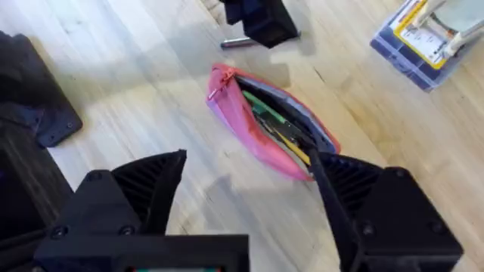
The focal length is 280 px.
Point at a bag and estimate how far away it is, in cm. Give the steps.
Position in the image: (231, 80)
Endpoints: (242, 142), (290, 94)
Size in pixels = sqrt((290 - 242)**2 + (142 - 94)**2) = 68 px
True size ~ 9.7 cm
Depth = focal length * true size / size in pixels = 280 * 9.7 / 68 = 39.9 cm
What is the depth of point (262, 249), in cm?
44.4
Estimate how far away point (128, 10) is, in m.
0.496
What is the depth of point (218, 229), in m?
0.448
